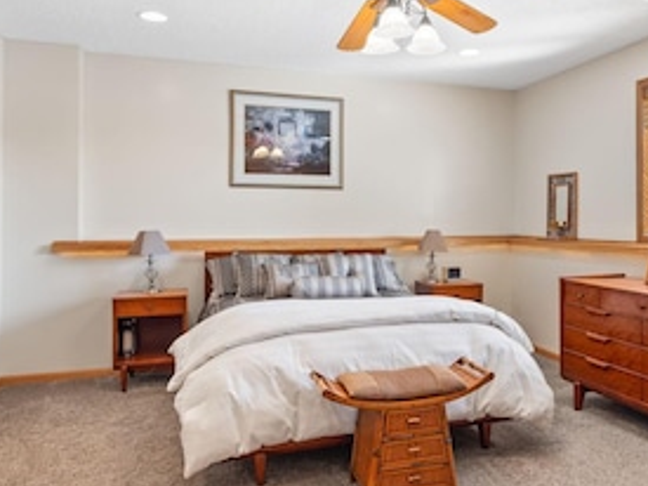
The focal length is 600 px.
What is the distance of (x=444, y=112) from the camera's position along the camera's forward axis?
222 inches

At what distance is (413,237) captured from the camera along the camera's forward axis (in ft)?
18.5

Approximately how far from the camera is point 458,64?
15.6ft

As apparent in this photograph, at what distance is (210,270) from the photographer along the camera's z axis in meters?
4.99

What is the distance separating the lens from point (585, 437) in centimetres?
320

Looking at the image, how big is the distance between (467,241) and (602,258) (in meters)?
1.49

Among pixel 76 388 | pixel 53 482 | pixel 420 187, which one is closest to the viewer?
pixel 53 482

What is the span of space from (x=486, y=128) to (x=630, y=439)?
3408 millimetres

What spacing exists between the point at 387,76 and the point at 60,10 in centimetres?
261

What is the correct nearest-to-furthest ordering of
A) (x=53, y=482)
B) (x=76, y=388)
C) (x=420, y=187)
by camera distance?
(x=53, y=482) → (x=76, y=388) → (x=420, y=187)

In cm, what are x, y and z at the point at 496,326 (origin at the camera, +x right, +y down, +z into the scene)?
(101, 48, 337)

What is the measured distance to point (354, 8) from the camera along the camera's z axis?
3.60 m

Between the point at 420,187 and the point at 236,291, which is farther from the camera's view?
the point at 420,187

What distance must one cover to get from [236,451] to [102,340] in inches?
103

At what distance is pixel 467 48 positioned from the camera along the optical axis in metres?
4.27

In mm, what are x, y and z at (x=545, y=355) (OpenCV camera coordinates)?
(1961, 970, 5042)

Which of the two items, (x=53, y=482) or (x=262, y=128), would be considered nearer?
(x=53, y=482)

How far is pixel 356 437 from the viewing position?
2.82m

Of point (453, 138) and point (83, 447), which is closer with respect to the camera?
point (83, 447)

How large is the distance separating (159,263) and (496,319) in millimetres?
2841

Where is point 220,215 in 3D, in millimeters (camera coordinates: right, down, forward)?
(-814, -243, 5245)

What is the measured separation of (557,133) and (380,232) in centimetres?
183

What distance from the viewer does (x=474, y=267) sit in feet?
18.6
